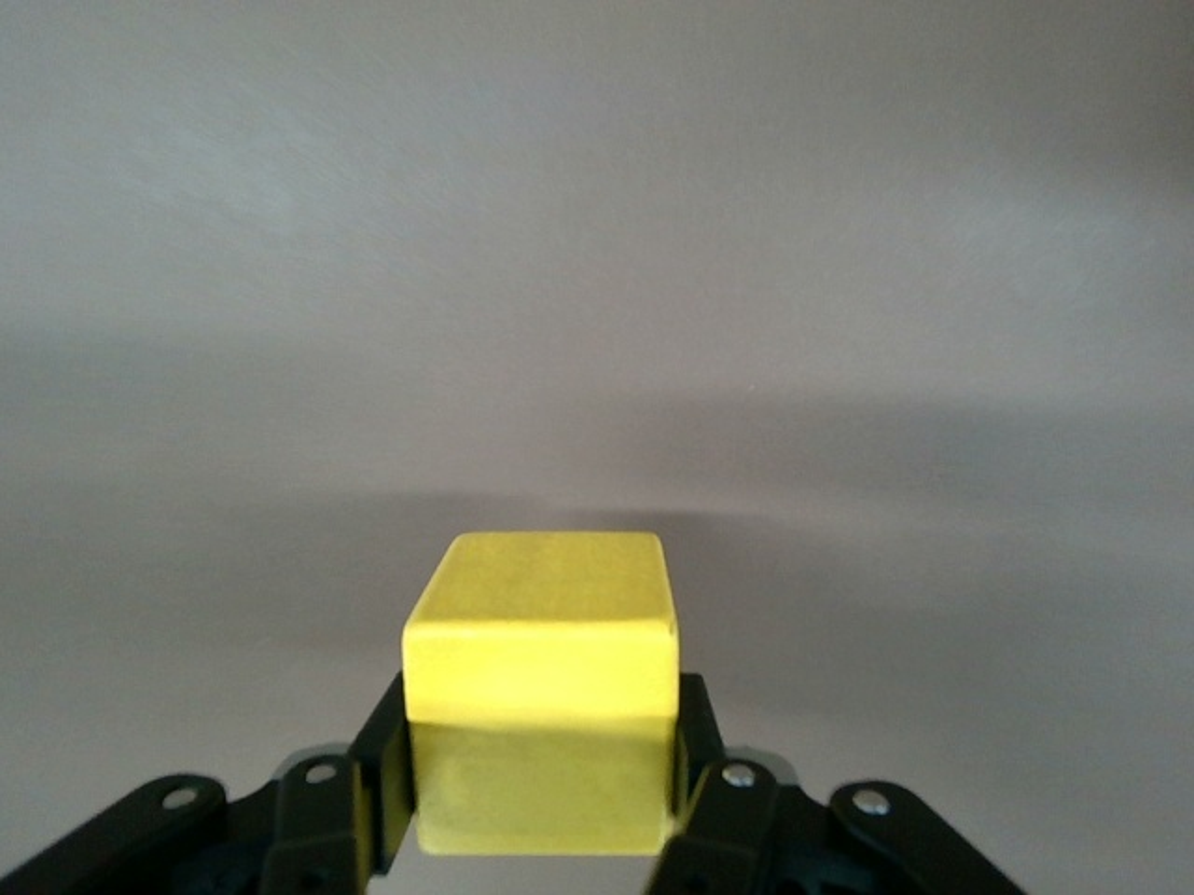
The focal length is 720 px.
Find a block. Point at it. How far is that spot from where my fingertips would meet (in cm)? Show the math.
Where the fingertips would meet: at (554, 713), depth ≈ 16.4 cm
Block: at (541, 694), depth ≈ 13.0 cm
Forward = object depth - fingertip depth = 13.0 - 16.4 = -3.4 cm
Right of the fingertips ≈ 0.0 cm
Down from the fingertips ≈ -1.6 cm
Straight-line distance = √(forward² + right² + down²) = √((-3.4)² + 0.0² + (-1.6)²) = 3.8 cm
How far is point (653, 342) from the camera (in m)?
0.228
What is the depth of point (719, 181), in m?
0.217
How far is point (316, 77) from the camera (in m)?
0.213
